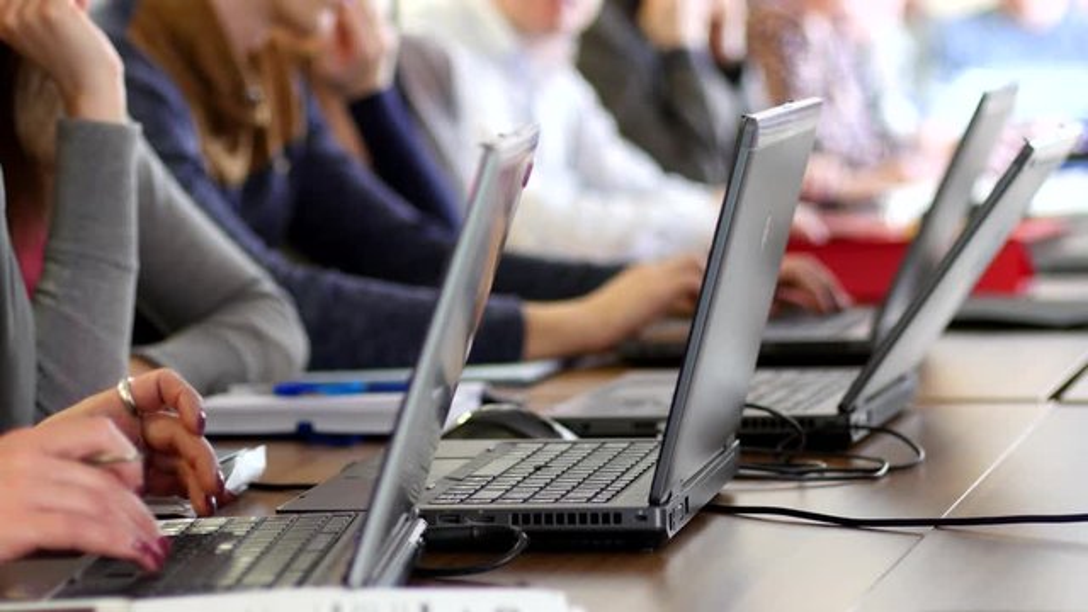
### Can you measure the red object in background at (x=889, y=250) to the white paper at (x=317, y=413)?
1.11 m or so.

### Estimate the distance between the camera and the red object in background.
Around 3.28 m.

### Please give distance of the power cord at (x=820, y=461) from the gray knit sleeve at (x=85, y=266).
They're about 0.62 m apart.

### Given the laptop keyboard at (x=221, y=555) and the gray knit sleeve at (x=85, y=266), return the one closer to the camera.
Should be the laptop keyboard.

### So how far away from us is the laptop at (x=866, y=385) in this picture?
Roughly 2.22 m from the viewpoint.

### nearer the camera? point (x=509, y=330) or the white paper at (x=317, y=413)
The white paper at (x=317, y=413) is nearer the lens.

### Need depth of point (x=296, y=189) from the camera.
Approximately 3.31 m.

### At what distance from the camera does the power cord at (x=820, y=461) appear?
I'd say 2.14 m.

